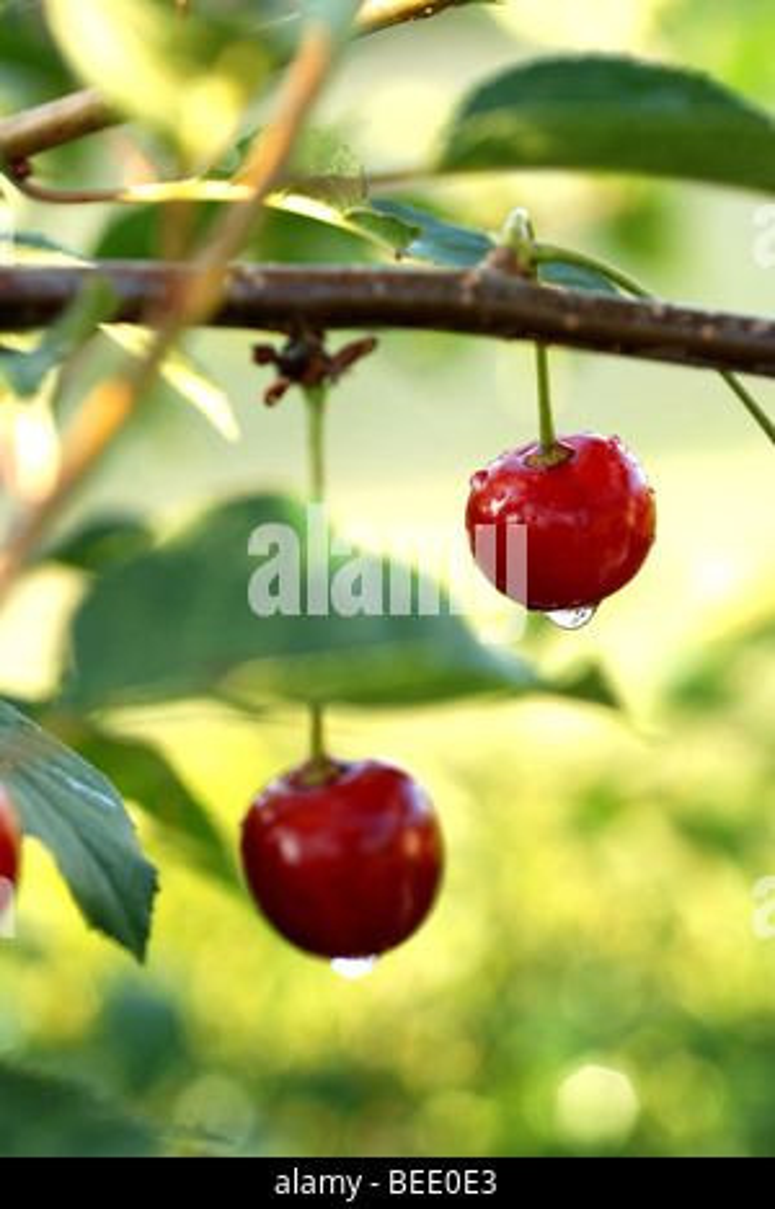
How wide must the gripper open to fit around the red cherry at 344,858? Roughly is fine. Probably around 20 millimetres.
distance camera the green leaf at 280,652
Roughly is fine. I'd say 231 millimetres.
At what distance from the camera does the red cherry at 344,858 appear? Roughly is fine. It's about 257 millimetres away.
